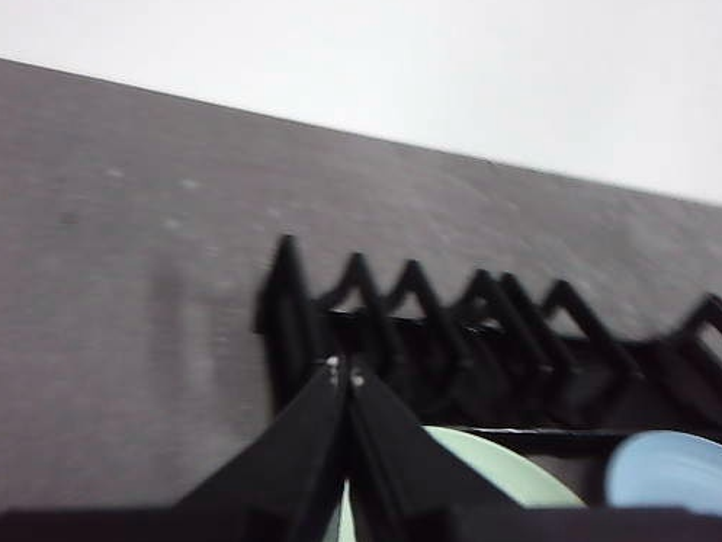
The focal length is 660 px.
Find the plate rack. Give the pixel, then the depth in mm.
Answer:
(509, 349), 500 mm

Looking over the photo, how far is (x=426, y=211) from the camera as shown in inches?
28.84

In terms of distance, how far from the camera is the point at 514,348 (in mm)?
462

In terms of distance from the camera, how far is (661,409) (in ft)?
1.822

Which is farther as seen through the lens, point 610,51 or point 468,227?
point 610,51

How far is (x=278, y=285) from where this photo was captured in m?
0.462

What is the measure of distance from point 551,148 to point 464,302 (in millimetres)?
512

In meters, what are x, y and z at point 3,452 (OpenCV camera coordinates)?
(-0.184, 0.093, 0.340)

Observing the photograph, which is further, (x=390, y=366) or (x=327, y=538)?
(x=390, y=366)

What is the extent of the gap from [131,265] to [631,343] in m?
0.442

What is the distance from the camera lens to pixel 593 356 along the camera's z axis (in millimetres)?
540

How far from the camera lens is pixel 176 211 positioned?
574mm

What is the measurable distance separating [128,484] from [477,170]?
25.45 inches

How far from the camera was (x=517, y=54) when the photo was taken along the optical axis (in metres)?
0.848

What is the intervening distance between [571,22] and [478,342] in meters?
0.528

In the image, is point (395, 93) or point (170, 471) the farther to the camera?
point (395, 93)

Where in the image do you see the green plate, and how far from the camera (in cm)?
[506,470], 42.0 cm

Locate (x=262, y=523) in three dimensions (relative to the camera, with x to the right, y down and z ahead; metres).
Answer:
(-0.009, 0.024, 0.063)

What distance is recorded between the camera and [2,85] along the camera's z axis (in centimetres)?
64.9
